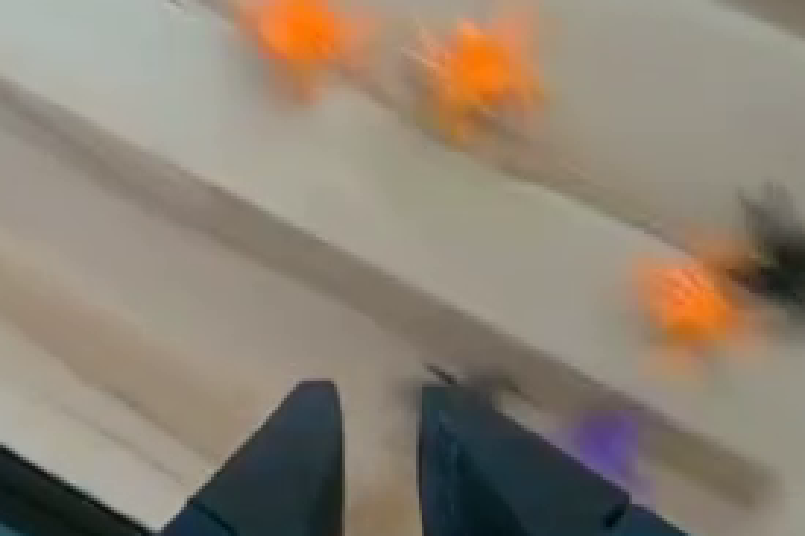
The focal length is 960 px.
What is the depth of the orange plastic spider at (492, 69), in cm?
21.9
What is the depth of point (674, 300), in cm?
22.1
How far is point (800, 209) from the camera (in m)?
0.21
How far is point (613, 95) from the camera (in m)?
0.22
